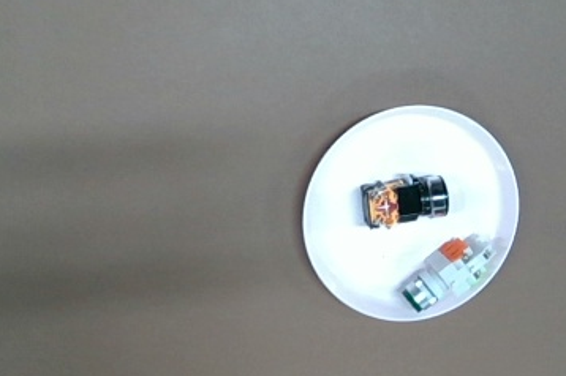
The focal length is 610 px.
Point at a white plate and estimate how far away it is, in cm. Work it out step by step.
Location: (364, 264)
Edge pixels: (304, 213), (517, 213)
Size in pixels = 517 - 304 = 213 px
Actual size ≈ 18.4 cm
Distance = focal length × actual size / size in pixels = 610 × 18.4 / 213 = 52.7 cm
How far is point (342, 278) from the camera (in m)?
0.53
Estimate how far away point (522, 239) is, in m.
0.55
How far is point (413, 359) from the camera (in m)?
0.57
